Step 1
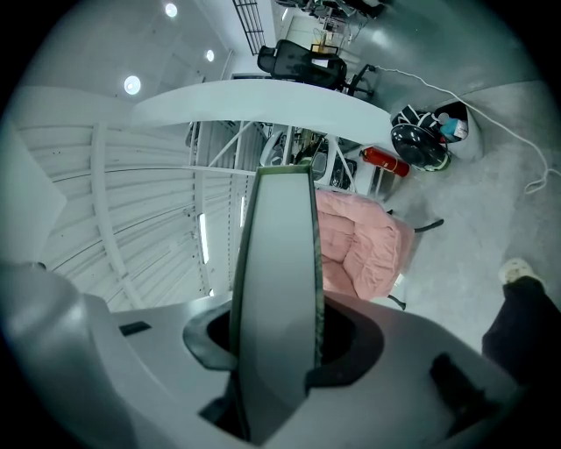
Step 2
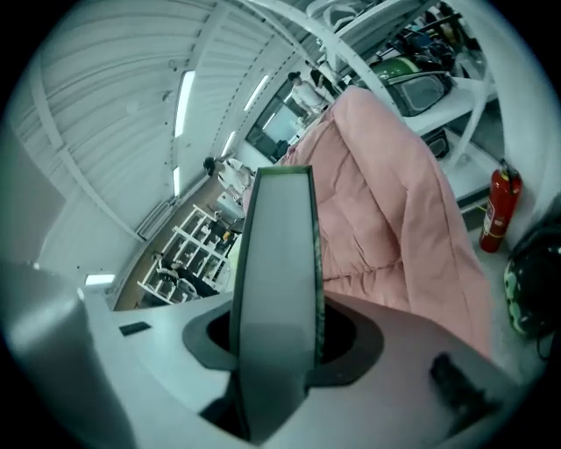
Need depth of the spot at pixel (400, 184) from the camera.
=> Approximately 0.23 metres
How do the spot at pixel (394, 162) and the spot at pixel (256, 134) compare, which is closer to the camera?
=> The spot at pixel (394, 162)
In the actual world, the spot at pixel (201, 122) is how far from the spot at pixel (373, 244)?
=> Approximately 4.40 metres
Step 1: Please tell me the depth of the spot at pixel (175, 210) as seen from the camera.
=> Approximately 2.15 metres
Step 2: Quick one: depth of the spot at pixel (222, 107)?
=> Approximately 2.95 metres
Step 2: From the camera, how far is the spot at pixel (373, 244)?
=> Approximately 0.37 metres
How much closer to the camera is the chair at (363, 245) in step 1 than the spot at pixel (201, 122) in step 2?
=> 1.91 metres
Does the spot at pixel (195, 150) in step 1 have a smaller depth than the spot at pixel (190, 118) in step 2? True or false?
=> True
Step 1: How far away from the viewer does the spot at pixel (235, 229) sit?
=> Approximately 5.40 metres
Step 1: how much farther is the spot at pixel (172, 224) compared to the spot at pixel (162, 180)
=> Approximately 0.42 metres
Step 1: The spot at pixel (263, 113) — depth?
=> Approximately 0.82 metres
